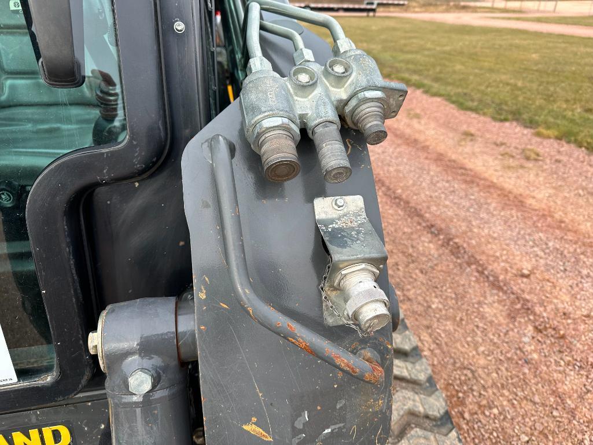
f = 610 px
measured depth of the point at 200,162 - 29.3 inches
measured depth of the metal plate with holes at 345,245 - 28.4 inches
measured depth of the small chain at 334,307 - 29.4 inches
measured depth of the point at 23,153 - 30.3 inches
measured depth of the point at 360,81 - 29.4 inches
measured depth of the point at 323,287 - 29.7 inches
